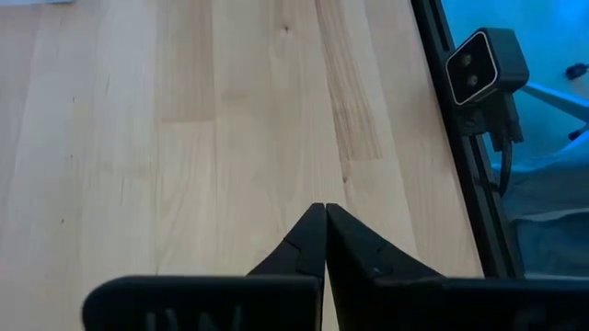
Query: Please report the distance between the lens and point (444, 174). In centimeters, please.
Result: 23.9 cm
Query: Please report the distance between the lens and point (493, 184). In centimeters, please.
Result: 23.4 cm
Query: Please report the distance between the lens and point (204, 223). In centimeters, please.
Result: 21.0 cm
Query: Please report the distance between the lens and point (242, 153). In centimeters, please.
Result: 22.8 cm
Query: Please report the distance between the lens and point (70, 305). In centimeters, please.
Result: 18.7 cm
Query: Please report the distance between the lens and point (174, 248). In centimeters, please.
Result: 20.3 cm
